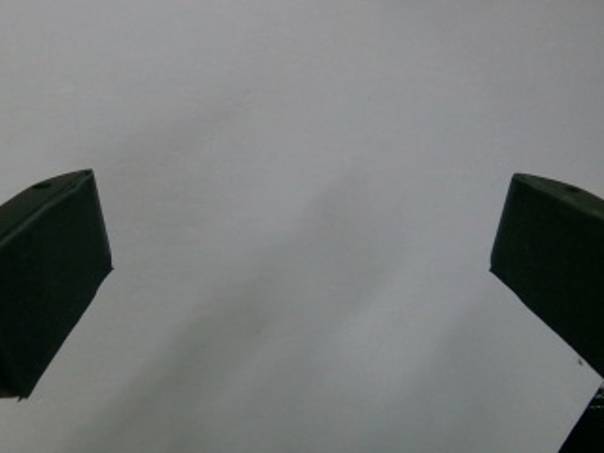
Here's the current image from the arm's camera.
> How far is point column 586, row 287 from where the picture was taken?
Its depth is about 7.7 centimeters.
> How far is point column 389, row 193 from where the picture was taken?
Its depth is about 18.0 centimeters.
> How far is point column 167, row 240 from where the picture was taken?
Its depth is about 16.0 centimeters.
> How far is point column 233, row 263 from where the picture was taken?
Its depth is about 16.0 centimeters.
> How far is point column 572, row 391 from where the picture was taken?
Its depth is about 15.6 centimeters.
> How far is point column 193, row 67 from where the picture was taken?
Its depth is about 19.6 centimeters.
